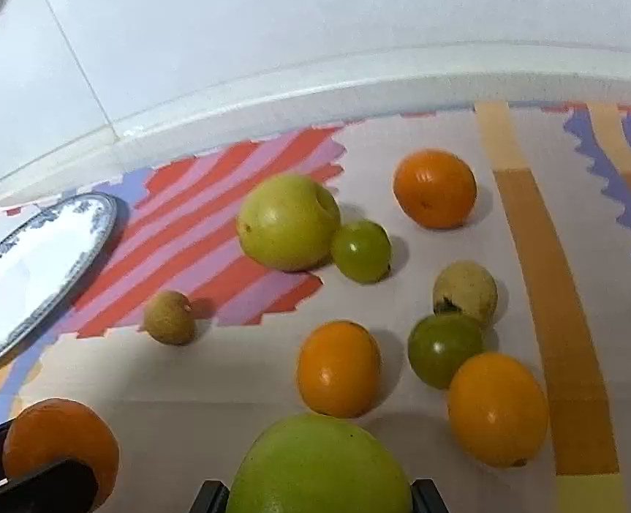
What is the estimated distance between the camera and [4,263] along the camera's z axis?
374 millimetres

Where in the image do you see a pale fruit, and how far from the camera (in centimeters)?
(466, 290), 16.5 centimeters

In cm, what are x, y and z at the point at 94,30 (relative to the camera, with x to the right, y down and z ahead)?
(-18.3, -20.7, 32.1)

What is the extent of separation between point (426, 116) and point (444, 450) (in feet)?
0.822

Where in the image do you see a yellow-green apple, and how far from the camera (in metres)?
(287, 221), 0.209 metres

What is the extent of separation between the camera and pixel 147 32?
0.324 m

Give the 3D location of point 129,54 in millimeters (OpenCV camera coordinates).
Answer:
(-154, -182, 338)

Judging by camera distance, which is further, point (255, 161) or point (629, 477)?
point (255, 161)

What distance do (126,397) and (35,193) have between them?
1.136 ft

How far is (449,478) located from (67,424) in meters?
0.125

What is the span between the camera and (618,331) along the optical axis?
6.19 inches

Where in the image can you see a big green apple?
(319, 507)

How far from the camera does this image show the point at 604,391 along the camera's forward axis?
139 millimetres

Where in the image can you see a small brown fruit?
(170, 318)

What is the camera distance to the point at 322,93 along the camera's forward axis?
33.2 cm

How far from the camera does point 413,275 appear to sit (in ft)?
0.690

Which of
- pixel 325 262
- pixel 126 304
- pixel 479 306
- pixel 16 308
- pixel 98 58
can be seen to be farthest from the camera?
pixel 98 58

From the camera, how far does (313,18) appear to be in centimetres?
30.6

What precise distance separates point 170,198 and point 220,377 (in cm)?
19.7

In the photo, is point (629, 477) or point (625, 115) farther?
point (625, 115)

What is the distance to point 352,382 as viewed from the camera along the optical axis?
0.486 feet
